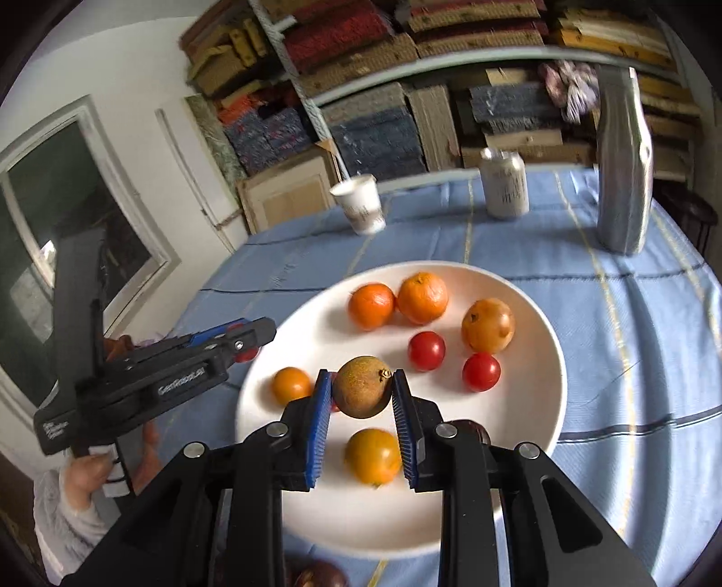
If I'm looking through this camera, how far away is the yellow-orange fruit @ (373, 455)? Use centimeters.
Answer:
14.5
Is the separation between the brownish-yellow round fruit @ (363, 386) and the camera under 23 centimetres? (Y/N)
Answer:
Y.
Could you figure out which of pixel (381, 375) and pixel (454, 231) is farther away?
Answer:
pixel (454, 231)
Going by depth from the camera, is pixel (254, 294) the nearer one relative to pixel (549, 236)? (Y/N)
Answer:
N.
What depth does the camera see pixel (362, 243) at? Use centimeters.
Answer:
42.7
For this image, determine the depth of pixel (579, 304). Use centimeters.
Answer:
20.0
